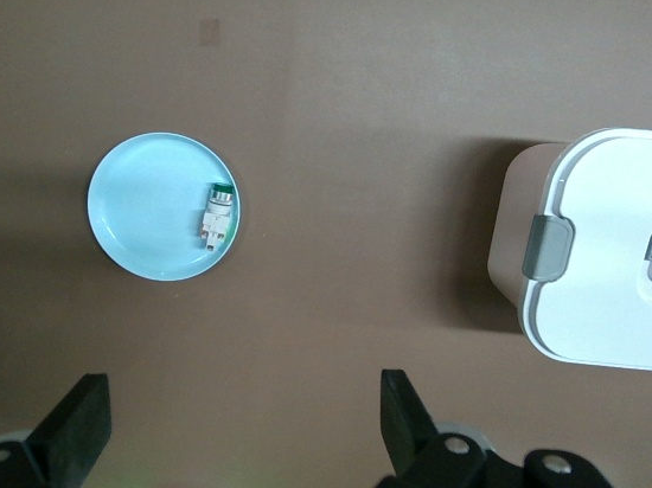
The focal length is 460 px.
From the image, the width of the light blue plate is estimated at 187 mm.
